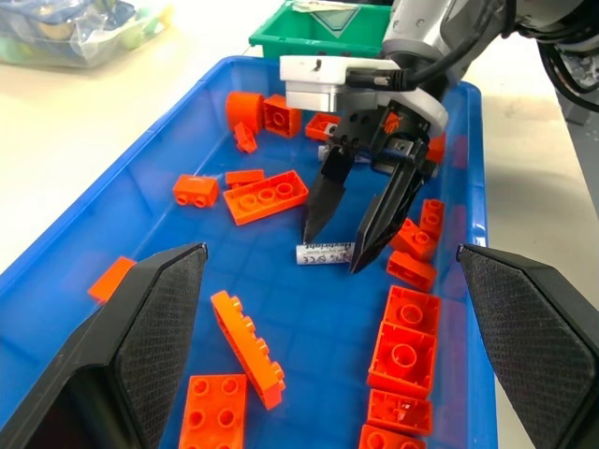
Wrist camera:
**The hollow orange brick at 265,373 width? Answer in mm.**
Maybe 16 millimetres.

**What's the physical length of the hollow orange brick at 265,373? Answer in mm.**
Around 69 millimetres, longest side.

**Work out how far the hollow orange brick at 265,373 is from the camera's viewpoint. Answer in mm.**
It's roughly 176 millimetres from the lens.

